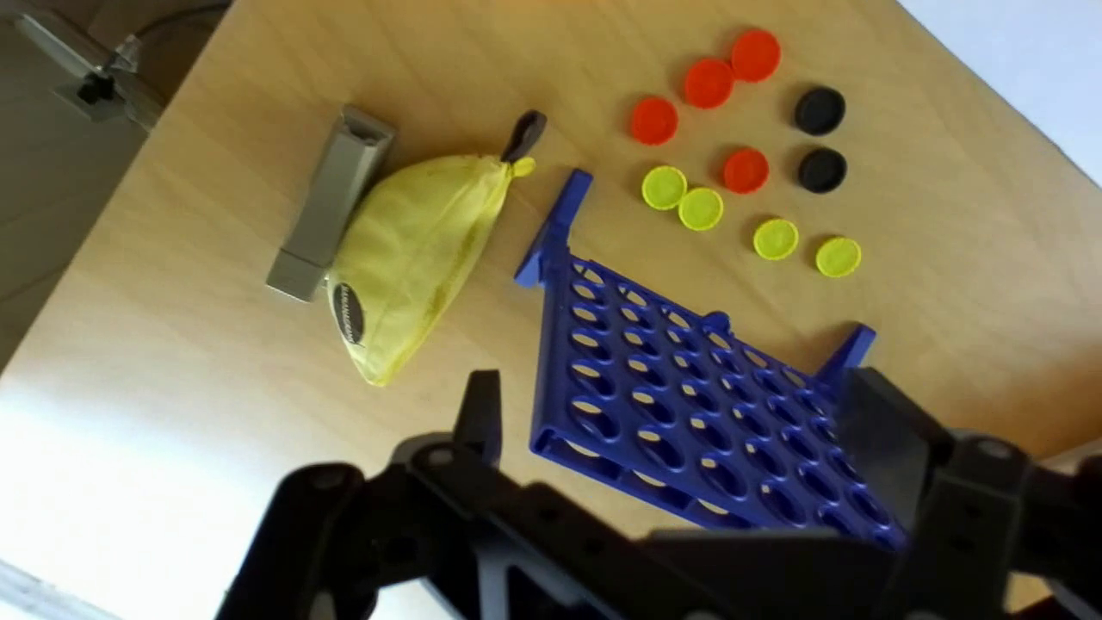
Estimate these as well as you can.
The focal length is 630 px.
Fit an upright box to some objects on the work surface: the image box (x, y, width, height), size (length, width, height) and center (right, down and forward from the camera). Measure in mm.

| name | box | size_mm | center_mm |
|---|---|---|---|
| yellow banana pouch | [327, 111, 219, 275] | [238, 88, 49] | [-98, -53, 463] |

